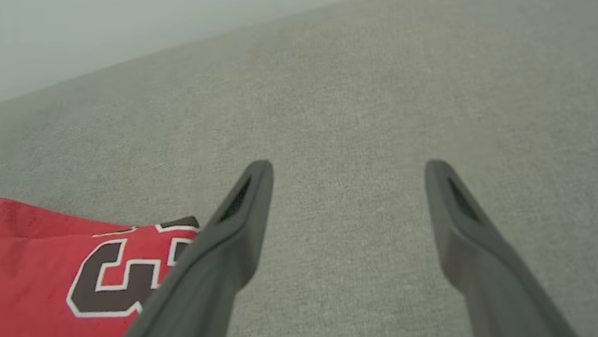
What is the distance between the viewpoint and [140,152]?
0.357 metres

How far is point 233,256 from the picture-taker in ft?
0.267

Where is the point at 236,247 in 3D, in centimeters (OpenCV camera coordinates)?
(-1.3, 1.6, 8.2)

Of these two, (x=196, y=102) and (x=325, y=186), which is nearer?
(x=325, y=186)

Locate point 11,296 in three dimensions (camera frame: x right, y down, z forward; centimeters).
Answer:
(-17.2, 7.7, 25.1)

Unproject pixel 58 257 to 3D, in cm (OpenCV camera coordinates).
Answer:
(-14.6, 5.4, 25.3)

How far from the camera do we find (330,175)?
0.264 meters

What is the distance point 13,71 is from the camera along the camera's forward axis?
791mm

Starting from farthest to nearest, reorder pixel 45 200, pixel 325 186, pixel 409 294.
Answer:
pixel 45 200, pixel 325 186, pixel 409 294

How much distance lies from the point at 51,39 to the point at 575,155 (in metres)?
0.830

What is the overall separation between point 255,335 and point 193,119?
0.685 ft

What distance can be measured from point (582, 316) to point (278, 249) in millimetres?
166

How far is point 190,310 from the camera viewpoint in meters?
0.068

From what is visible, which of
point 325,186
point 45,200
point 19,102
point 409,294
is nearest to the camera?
point 409,294

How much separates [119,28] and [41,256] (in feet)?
1.809

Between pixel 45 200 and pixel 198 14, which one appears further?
pixel 198 14

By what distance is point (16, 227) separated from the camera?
1.018 ft

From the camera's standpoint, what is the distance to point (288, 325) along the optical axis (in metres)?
0.218

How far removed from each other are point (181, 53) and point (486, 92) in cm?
36.7

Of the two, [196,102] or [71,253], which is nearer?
[71,253]

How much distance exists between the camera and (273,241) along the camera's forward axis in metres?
0.249

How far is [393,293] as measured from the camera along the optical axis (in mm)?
207

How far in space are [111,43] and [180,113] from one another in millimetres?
446
